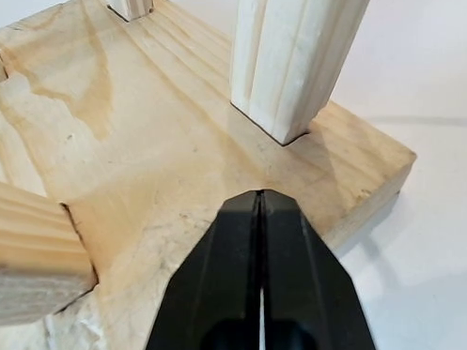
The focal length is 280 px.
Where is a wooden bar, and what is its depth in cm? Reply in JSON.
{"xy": [20, 263], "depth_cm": 7.1}
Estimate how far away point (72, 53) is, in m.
0.172
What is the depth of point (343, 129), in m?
0.122
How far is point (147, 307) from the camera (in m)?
0.090
